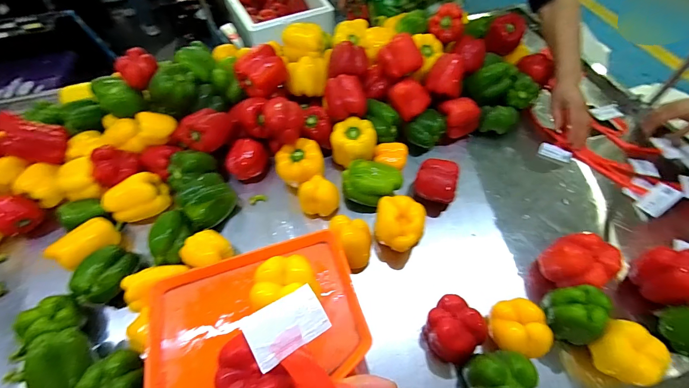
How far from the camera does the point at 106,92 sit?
715 mm

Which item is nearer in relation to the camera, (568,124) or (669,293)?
(669,293)

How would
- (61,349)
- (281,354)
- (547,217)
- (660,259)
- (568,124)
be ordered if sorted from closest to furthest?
(281,354), (61,349), (660,259), (547,217), (568,124)

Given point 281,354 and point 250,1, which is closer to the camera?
point 281,354

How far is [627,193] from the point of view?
26.57 inches

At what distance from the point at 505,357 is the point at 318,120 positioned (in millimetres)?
555

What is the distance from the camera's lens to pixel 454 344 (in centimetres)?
46.6

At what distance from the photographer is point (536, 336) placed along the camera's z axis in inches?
18.39

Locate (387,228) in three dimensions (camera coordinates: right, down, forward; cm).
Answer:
(7.7, 6.3, 57.5)

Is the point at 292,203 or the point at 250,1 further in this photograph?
the point at 250,1

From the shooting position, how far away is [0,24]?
5.436 feet

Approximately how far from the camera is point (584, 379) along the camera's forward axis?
21.11 inches

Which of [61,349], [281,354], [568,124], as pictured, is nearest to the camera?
[281,354]

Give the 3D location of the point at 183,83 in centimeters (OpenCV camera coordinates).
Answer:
(-34.5, -23.6, 67.9)

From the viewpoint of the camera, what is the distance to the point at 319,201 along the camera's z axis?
24.94 inches

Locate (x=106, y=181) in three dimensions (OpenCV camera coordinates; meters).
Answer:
(-0.496, -0.027, 0.663)

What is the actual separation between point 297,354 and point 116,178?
640 millimetres

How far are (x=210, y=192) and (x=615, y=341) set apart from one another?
71.7 cm

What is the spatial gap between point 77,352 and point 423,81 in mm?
825

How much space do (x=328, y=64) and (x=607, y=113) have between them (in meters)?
0.707

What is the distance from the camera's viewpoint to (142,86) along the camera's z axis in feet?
2.282

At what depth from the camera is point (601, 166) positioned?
2.344 feet

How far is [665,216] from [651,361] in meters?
0.344
